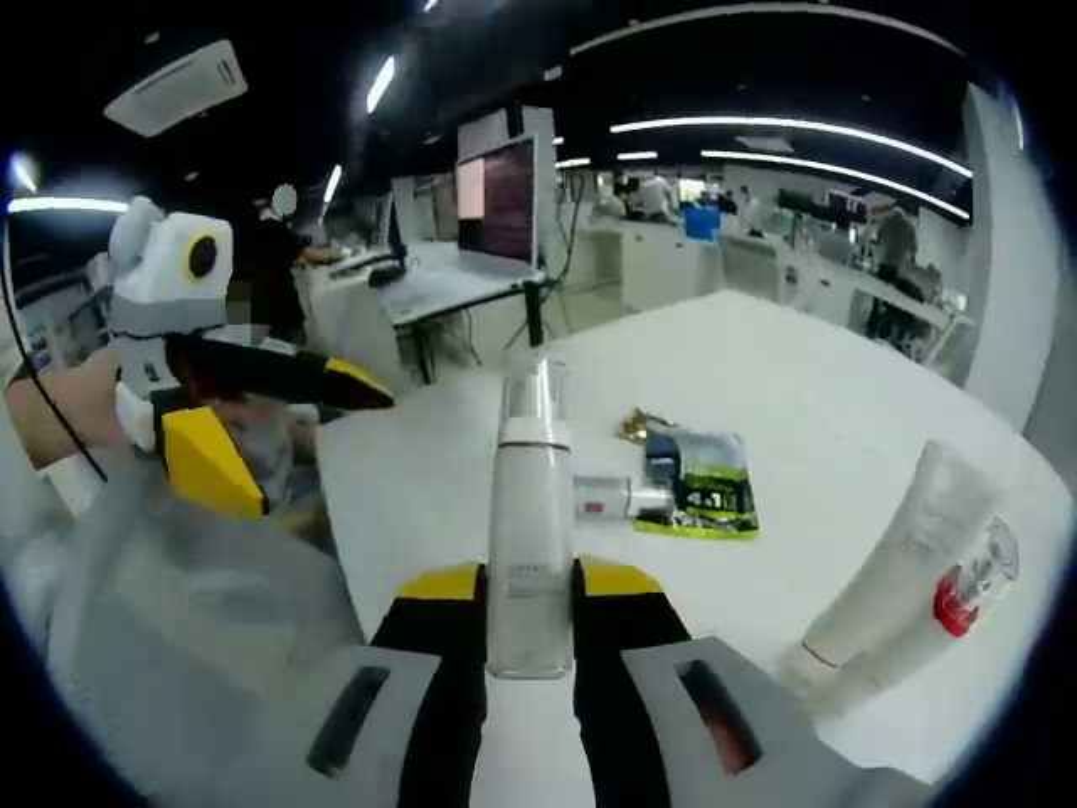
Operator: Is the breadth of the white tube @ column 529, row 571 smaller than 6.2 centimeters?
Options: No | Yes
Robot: Yes
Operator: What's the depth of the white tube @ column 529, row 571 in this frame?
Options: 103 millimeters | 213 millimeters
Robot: 103 millimeters
